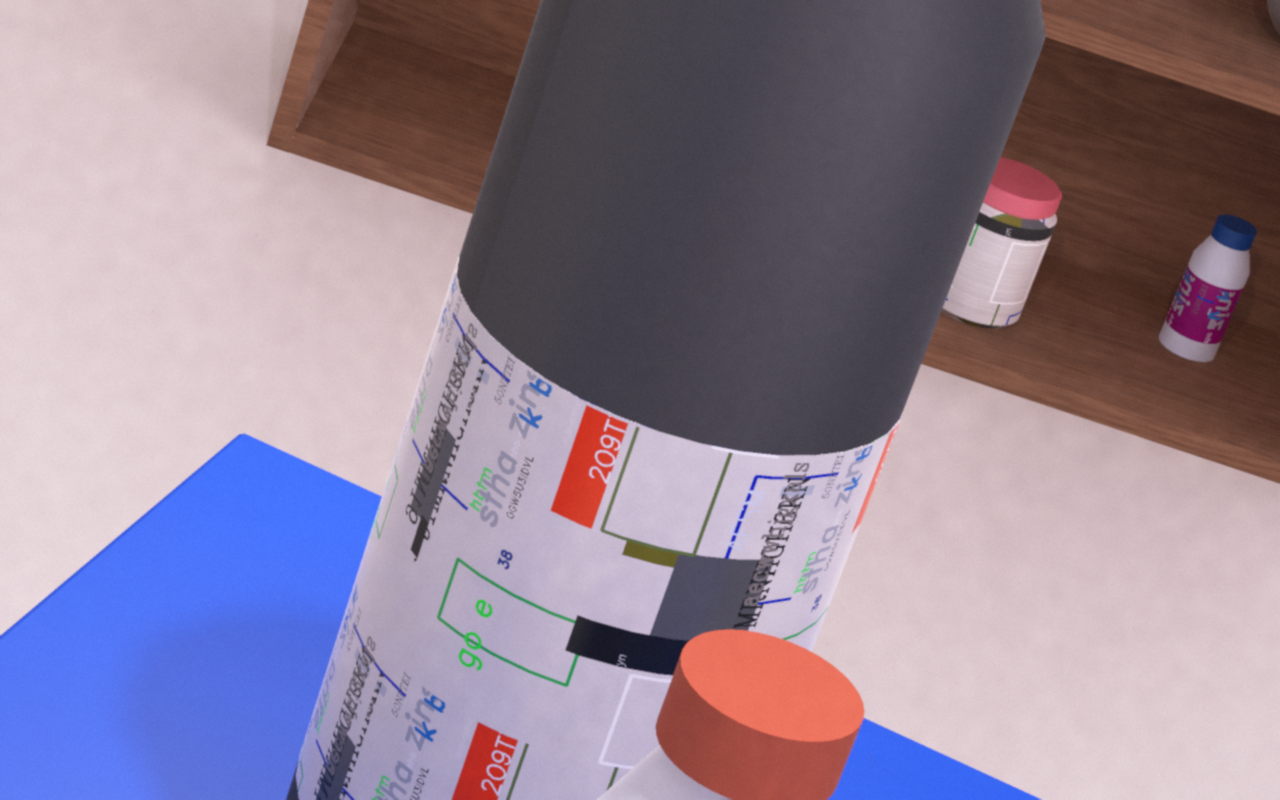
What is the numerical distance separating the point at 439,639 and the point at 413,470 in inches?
1.26

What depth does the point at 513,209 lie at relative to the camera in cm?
71.2

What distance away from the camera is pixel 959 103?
687mm

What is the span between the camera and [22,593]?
7.047 feet

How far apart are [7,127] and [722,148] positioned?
2.014m

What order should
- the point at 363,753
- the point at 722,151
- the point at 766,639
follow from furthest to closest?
the point at 363,753, the point at 722,151, the point at 766,639

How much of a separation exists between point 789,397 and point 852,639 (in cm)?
168.7

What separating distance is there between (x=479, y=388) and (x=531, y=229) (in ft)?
0.109

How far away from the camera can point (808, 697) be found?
24.27 inches

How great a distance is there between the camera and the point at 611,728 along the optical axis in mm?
734

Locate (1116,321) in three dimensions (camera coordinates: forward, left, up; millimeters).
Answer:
(2883, -345, 57)

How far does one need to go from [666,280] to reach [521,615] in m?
0.073

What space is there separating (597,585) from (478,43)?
223.4cm

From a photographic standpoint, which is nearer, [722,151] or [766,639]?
[766,639]

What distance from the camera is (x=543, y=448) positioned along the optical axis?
2.343 feet

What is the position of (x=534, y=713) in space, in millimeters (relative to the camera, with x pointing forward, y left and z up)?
(733, 19, -58)

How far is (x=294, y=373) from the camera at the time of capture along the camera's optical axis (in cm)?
246.3

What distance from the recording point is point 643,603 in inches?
28.40

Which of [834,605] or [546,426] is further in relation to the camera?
[834,605]

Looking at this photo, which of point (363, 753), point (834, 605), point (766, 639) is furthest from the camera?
point (834, 605)

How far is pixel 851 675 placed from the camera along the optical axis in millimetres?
2345

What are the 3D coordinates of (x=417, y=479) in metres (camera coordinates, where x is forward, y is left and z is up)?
(0.740, 0.041, -0.015)
